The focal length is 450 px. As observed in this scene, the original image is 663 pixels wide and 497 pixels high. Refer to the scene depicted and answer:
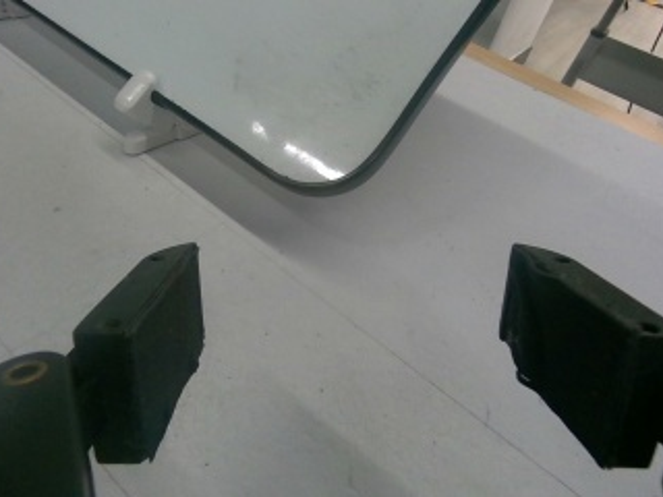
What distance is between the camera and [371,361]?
0.167 meters

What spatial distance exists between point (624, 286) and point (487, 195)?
8.0cm

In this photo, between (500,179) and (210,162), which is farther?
(500,179)

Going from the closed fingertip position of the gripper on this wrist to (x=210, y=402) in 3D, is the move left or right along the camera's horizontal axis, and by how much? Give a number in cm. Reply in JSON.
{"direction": "left", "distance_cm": 4.3}

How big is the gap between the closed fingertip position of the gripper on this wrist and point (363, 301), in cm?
7.5

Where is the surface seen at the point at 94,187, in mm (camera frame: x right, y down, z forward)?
(-107, -28, 198)

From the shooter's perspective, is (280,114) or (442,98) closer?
(280,114)

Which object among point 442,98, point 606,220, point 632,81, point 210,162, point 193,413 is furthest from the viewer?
point 632,81

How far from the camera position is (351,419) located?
150 millimetres

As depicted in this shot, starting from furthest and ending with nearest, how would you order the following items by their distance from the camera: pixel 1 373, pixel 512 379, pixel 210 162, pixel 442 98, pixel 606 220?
pixel 442 98 > pixel 606 220 > pixel 210 162 > pixel 512 379 > pixel 1 373

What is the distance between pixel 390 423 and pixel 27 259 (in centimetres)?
14.6

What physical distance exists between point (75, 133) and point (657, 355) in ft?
0.806

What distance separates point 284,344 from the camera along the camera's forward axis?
164 millimetres

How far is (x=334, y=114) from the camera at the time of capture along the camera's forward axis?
0.180 meters

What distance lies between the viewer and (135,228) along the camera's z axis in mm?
187

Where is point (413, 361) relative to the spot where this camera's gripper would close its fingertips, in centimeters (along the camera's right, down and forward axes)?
(2.7, 3.6, 5.8)

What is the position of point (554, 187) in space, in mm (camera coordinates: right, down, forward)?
(134, -37, 276)

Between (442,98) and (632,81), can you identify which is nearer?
(442,98)

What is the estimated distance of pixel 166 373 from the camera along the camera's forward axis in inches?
3.08

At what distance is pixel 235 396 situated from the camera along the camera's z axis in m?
0.147

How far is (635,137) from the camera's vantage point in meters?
0.345

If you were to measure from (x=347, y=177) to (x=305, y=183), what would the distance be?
17mm

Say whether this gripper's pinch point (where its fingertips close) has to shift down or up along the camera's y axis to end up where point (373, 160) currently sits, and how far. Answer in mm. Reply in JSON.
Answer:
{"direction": "up", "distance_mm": 40}

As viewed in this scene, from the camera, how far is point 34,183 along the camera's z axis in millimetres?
192

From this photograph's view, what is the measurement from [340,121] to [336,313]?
0.251ft

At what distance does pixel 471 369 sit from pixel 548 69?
221.9cm

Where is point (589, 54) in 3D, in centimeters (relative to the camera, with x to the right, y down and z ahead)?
(77.2, -58.2, 137.5)
